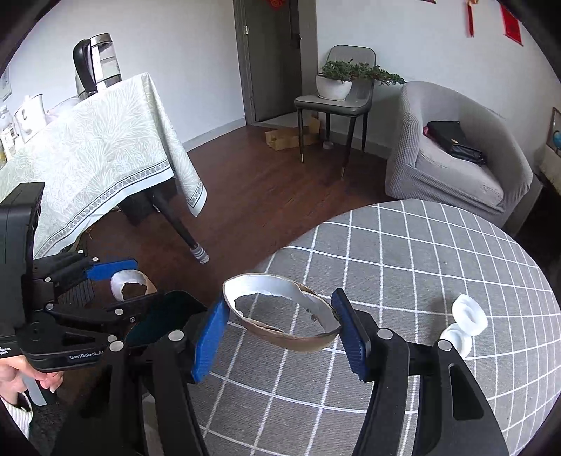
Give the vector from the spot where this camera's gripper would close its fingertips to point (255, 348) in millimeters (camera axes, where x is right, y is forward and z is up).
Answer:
(-18, 4, -41)

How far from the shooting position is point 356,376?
11.4 cm

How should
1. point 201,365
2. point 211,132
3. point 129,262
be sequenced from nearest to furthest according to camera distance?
1. point 201,365
2. point 129,262
3. point 211,132

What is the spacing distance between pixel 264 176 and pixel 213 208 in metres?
0.379

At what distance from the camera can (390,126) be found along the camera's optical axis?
1200 mm

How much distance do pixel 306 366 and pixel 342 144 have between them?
1726 mm

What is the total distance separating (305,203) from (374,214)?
85.6 cm

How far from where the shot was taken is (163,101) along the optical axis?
130.2 centimetres

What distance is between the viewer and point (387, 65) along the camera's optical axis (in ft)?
3.007

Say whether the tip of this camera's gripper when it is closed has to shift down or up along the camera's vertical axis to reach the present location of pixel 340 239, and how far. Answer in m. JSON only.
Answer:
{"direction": "up", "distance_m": 0.033}

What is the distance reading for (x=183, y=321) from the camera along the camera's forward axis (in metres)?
0.503

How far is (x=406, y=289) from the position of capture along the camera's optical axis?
0.155 meters

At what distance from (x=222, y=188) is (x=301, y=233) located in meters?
0.586

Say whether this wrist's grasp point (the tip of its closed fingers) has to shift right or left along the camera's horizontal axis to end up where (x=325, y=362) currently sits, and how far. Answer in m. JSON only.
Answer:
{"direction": "right", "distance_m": 0.029}

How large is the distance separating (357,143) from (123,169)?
1.538m

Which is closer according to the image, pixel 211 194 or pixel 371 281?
pixel 371 281

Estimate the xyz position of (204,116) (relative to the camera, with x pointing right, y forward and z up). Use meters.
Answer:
(-0.697, 1.683, 1.105)

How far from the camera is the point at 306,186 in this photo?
1173mm

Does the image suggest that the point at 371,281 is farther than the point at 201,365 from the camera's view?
Yes

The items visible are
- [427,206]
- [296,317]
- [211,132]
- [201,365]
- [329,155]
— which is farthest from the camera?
[211,132]

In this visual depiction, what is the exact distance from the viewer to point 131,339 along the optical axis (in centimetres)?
35.7

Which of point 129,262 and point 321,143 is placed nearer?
point 129,262

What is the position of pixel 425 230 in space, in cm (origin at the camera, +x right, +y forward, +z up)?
(16.0, 19.9, 0.6)

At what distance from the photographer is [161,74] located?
3.734 ft

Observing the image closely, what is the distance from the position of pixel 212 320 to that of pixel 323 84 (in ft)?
4.398

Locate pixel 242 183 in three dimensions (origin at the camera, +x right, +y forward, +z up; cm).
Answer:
(-22.2, 123.8, 31.2)

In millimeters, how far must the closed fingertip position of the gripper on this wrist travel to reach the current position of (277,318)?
30
